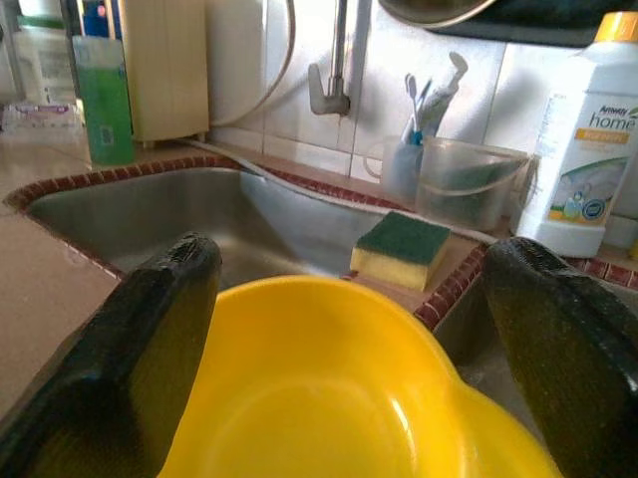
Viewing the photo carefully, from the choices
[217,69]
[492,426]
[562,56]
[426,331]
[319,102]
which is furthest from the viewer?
[217,69]

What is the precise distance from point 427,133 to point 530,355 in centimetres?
45.1

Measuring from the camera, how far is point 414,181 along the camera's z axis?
515 mm

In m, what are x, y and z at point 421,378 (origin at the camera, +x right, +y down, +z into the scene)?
(0.036, 0.052, 0.140)

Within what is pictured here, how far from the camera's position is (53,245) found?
35.2cm

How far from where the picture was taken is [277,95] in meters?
0.680

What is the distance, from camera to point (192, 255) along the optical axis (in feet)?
0.289

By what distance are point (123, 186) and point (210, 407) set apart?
502 millimetres

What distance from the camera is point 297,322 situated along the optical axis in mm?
160

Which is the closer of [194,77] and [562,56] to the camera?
[562,56]

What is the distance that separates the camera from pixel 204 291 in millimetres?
88

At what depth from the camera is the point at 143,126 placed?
0.639 metres

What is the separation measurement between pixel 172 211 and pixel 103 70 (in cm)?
22.0

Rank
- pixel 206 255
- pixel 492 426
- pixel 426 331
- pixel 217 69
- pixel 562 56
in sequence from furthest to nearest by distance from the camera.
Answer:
pixel 217 69, pixel 562 56, pixel 426 331, pixel 492 426, pixel 206 255

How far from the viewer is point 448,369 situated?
0.128 m

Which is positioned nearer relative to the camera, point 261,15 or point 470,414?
point 470,414

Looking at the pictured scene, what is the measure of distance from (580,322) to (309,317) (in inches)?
4.16

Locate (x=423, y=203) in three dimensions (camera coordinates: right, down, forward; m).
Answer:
(0.121, -0.032, 0.459)

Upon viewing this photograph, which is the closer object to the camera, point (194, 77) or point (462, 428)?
point (462, 428)

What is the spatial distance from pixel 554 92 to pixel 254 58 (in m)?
0.476

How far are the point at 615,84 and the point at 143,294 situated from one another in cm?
42.2

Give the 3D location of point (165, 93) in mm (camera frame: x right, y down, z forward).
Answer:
(-248, -227, 659)

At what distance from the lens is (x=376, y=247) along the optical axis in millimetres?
346
